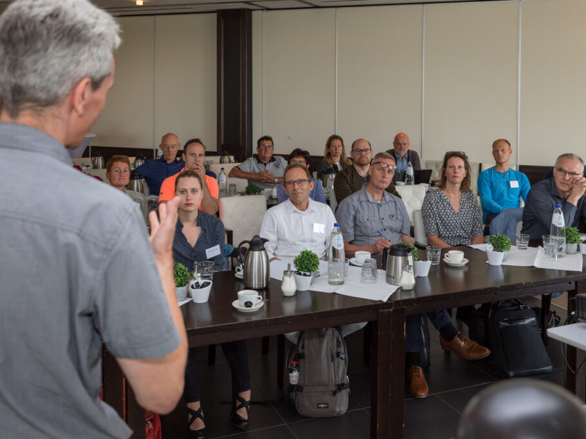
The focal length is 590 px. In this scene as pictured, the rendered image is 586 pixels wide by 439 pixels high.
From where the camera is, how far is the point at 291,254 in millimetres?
3748

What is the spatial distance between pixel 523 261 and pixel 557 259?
0.67 feet

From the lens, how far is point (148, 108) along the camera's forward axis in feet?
34.2

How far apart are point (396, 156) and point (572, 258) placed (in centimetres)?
429

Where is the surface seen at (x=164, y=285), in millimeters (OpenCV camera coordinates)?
(-216, 111, 991)

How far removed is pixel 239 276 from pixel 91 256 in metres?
2.10

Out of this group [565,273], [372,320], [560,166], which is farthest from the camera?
[560,166]

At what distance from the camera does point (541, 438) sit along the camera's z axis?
0.66 m

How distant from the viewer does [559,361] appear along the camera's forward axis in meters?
3.73

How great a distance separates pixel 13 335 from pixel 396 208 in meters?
3.58

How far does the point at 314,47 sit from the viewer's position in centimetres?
898

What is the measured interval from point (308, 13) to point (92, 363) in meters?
8.70

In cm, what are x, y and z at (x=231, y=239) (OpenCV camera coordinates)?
(-48, 16, 460)

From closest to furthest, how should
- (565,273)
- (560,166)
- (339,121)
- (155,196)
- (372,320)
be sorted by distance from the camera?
(372,320)
(565,273)
(560,166)
(155,196)
(339,121)

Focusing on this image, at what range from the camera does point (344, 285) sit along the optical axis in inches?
110

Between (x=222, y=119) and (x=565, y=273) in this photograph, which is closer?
(x=565, y=273)

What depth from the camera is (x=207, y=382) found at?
11.3 feet

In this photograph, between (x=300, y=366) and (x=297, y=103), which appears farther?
(x=297, y=103)

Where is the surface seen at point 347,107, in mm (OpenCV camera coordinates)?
(819, -1697, 8905)

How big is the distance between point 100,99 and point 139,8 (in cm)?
941

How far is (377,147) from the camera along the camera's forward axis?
8756 mm

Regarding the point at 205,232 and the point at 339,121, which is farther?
the point at 339,121

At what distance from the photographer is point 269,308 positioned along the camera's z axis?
8.01 feet
